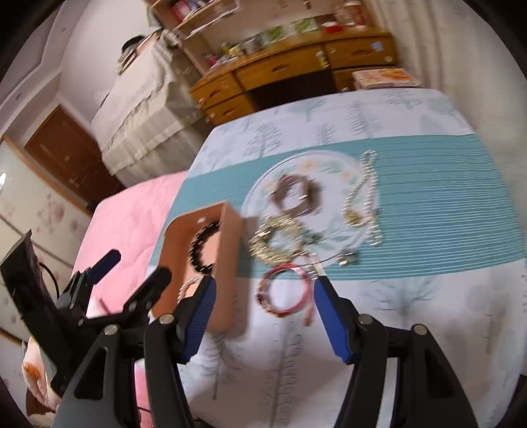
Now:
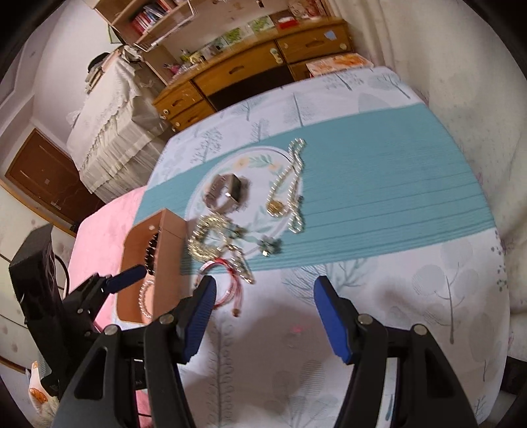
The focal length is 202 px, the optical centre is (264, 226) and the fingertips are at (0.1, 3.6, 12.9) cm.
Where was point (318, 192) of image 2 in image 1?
[393, 207]
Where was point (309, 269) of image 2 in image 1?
[386, 282]
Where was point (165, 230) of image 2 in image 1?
[225, 225]
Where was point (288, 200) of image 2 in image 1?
[365, 211]
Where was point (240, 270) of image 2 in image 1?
[313, 278]
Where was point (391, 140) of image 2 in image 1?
[452, 167]
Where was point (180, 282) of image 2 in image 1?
[236, 285]
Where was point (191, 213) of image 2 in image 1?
[249, 210]
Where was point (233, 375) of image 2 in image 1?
[295, 385]
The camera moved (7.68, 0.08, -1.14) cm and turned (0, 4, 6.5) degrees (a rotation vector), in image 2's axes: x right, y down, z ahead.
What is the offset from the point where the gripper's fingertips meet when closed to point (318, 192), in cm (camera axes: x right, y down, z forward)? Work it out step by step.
In image 1: (393, 207)
Lens distortion: too large to triangulate
Depth by eye ≈ 23.6 cm
Right of the camera ≈ 6.5 cm
Down from the camera ≈ -4.2 cm
From the fingertips = (right, down, depth) - fingertips = (6.5, -4.2, 23.6) - (0.1, 3.6, 12.9) = (6.4, -7.8, 10.7) cm
Between the fingers? no
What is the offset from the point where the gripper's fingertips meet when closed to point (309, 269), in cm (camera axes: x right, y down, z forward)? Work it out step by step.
In image 1: (386, 282)
Lens distortion: too large to triangulate
Depth by eye ≈ 20.0 cm
Right of the camera ≈ 4.6 cm
Down from the camera ≈ 4.4 cm
From the fingertips = (right, down, depth) - fingertips = (4.6, 4.4, 20.0) - (0.1, 3.6, 12.9) = (4.5, 0.8, 7.1) cm
Between the fingers? no
